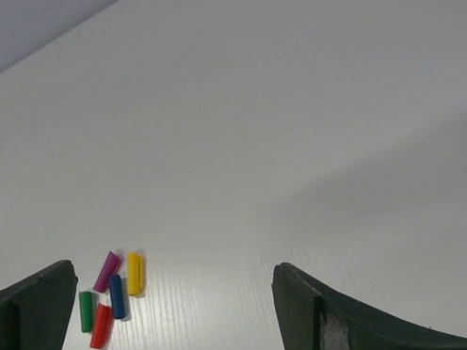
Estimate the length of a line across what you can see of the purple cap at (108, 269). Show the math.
Physical size ≈ 4.0 cm
Edges: (98, 291), (116, 254)
Size in pixels = √((116 − 98)² + (291 − 254)²) = 41 px
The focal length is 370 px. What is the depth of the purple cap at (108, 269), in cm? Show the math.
Depth = focal length × physical size / size in pixels = 370 × 4.0 / 41 = 36.1 cm
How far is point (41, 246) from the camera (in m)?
0.43
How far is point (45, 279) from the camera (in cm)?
12.0
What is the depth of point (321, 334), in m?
0.10
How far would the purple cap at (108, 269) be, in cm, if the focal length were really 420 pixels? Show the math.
Depth = focal length × physical size / size in pixels = 420 × 4.0 / 41 = 41.0 cm
